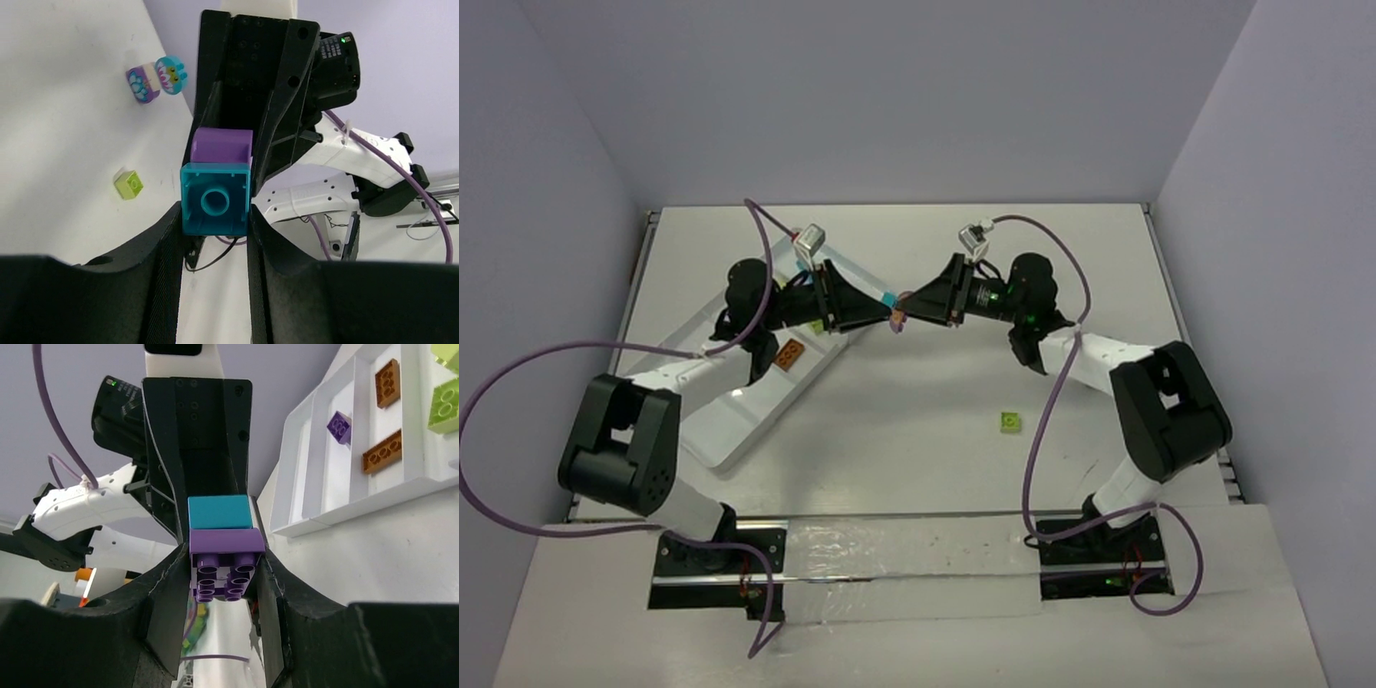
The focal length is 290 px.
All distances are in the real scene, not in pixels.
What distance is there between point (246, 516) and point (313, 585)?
0.344m

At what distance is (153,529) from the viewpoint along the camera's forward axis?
84.0cm

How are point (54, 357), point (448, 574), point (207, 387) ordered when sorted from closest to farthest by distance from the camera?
point (207, 387)
point (448, 574)
point (54, 357)

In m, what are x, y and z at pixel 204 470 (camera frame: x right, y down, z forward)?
(-0.019, -0.034, 0.216)

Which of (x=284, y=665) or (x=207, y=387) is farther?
(x=207, y=387)

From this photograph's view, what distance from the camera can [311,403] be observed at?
0.552 meters

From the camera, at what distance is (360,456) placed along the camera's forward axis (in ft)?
1.271

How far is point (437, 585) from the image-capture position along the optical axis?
263mm

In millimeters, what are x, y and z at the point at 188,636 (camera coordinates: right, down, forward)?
(-126, 376, 893)

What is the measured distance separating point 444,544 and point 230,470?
8.86 inches

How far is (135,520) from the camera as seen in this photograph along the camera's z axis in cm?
82.0

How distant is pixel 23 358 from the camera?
22.66 inches

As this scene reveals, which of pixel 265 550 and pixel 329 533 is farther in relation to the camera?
pixel 329 533

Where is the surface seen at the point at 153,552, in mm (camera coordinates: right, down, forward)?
(-138, 65, 520)

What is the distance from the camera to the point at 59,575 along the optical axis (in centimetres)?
291.1

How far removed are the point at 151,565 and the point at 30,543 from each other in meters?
0.186

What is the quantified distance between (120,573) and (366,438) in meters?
0.982

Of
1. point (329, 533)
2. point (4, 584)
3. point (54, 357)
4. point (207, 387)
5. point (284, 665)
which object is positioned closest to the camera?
point (284, 665)

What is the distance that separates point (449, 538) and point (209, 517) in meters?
0.254

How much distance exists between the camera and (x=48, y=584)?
285.2cm

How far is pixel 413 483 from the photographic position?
0.283m

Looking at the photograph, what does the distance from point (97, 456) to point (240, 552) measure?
670 millimetres
